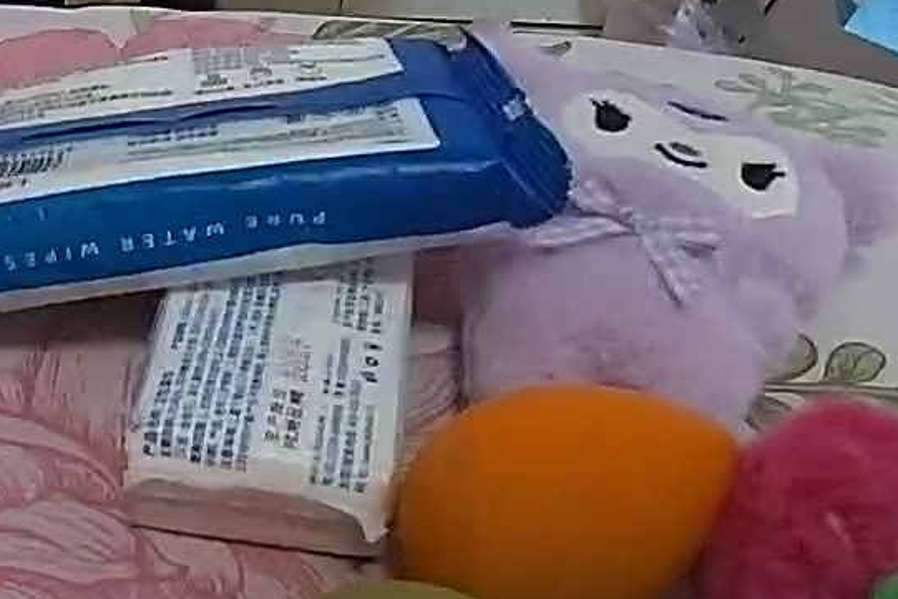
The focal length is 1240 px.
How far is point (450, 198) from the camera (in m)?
0.19
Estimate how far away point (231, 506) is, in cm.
18.2
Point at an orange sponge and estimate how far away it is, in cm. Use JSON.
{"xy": [563, 508], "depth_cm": 16.8}
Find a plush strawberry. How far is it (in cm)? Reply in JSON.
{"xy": [854, 586], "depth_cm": 16.1}
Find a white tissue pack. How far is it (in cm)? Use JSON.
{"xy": [276, 412], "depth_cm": 18.4}
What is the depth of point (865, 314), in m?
0.28
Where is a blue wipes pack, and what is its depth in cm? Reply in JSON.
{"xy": [173, 196], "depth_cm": 18.6}
